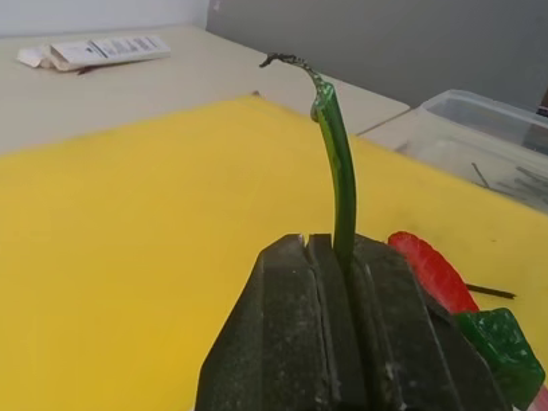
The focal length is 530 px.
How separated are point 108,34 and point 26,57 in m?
0.192

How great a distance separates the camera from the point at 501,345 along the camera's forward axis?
11.9cm

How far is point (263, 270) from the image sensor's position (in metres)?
0.073

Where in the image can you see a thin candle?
(335, 155)

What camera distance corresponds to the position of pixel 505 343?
0.120 meters

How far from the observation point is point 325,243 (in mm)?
82

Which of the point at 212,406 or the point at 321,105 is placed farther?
the point at 321,105

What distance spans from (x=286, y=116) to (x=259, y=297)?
1.461 feet

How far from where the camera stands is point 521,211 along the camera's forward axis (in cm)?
41.8

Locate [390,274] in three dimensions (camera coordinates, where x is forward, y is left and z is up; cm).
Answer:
(7.3, -1.6, -0.9)

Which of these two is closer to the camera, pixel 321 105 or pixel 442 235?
pixel 321 105

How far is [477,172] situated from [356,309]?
1.427 ft

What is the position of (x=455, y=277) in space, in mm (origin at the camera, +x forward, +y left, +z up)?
(144, -49, -19)

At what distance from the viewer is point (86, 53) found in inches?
22.27

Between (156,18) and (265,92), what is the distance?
0.275 meters

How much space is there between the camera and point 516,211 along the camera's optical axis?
1.363ft

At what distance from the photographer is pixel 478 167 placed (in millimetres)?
466
